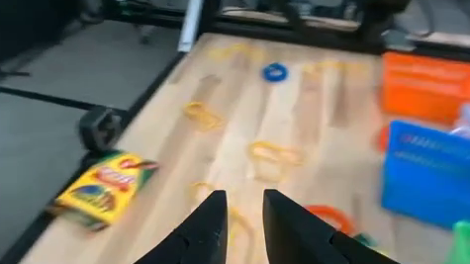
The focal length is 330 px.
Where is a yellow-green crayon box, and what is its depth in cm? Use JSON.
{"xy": [91, 203], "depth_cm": 35.9}
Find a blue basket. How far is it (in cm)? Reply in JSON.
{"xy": [456, 179], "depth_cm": 40.9}
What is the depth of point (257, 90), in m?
0.561
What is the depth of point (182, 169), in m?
0.418
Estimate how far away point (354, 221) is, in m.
0.363
